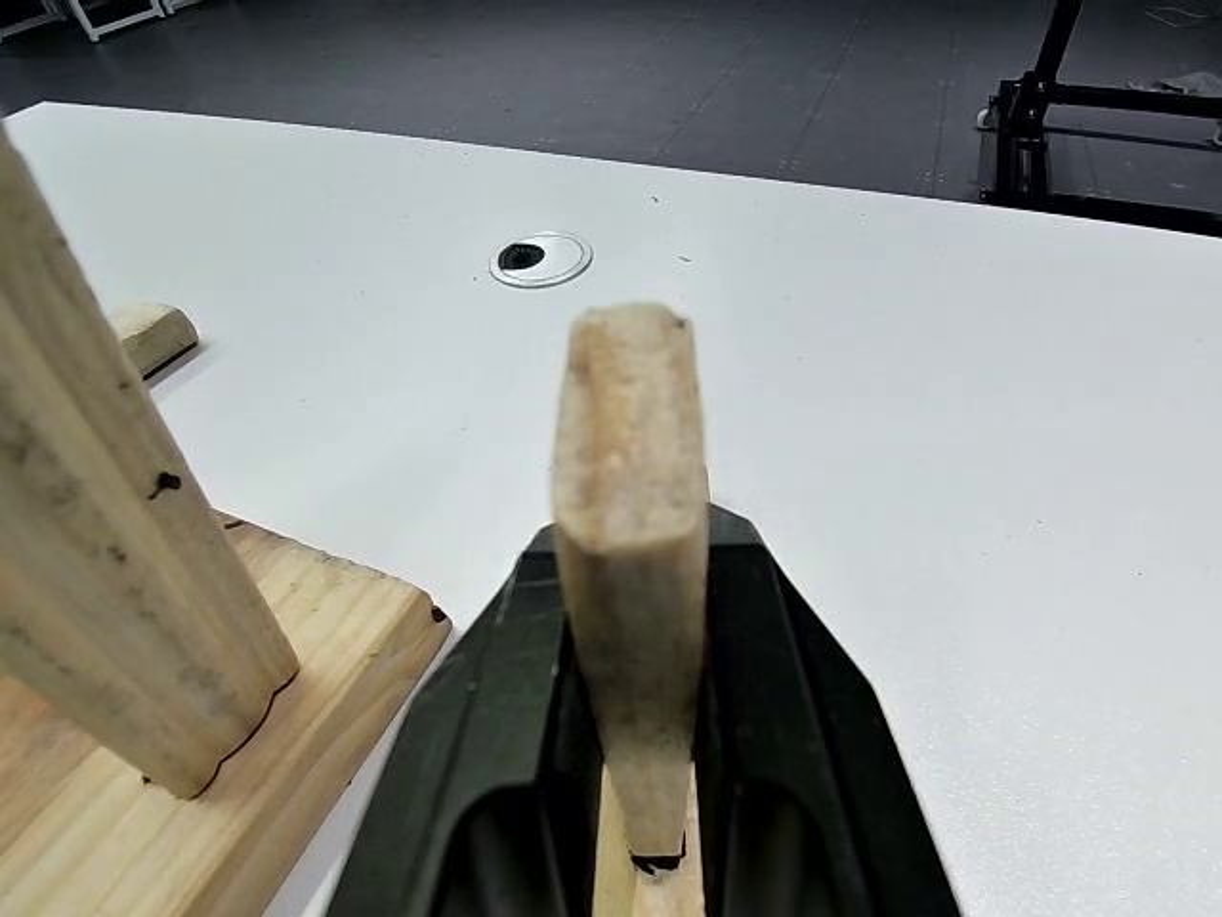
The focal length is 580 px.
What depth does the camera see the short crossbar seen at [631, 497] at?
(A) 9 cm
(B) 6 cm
B
